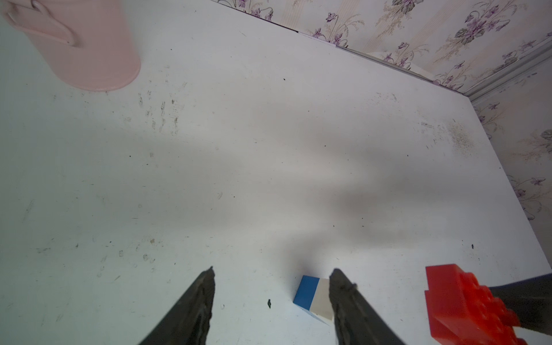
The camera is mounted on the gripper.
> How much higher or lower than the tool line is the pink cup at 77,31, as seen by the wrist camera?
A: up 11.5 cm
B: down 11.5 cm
A
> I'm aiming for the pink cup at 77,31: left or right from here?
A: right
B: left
B
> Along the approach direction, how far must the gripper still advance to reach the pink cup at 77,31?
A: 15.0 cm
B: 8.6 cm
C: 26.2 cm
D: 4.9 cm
A
